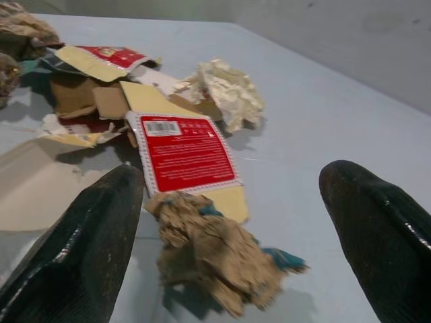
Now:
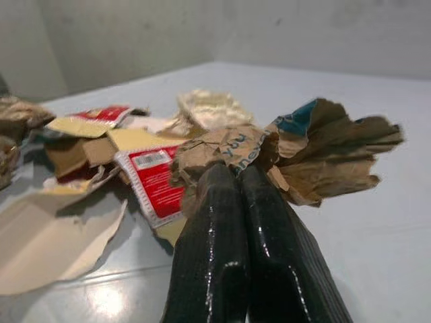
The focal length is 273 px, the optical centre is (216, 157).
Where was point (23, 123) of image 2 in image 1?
[26, 40]
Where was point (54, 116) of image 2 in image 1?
[63, 43]
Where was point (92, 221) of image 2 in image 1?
[91, 174]
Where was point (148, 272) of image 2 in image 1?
[140, 240]
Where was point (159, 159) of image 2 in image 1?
[170, 130]
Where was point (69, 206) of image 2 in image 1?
[69, 152]
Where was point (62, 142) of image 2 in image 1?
[67, 76]
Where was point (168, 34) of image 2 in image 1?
out of view
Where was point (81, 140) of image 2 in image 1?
[89, 81]
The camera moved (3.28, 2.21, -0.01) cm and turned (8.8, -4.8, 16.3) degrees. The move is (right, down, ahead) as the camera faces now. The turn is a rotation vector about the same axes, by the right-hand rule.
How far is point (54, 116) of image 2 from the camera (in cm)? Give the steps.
In image 1: (63, 43)
Lens distortion: small
Without the rotation = (63, 43) rotated by (-8.8, 4.8, -16.3) degrees = (79, 133)
Shift in x = 79 − 54 = 25 px
Pixels from centre = 79 − 216 = -137 px
Depth = (focal length × move right − pixels from centre × move ahead) / shift = (273 × 3.28 − (-137) × (-0.01)) / 25 = (895.44 − 1.37) / 25 = 894.07 / 25 = 35.8 cm
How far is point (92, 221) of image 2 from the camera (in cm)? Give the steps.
In image 1: (91, 174)
Lens distortion: small
Without the rotation = (91, 174) rotated by (-8.8, 4.8, -16.3) degrees = (130, 247)
Shift in x = 130 − 92 = 38 px
Pixels from centre = 130 − 216 = -86 px
Depth = (focal length × move right − pixels from centre × move ahead) / shift = (273 × 3.28 − (-86) × (-0.01)) / 38 = (895.44 − 0.86) / 38 = 894.58 / 38 = 23.5 cm
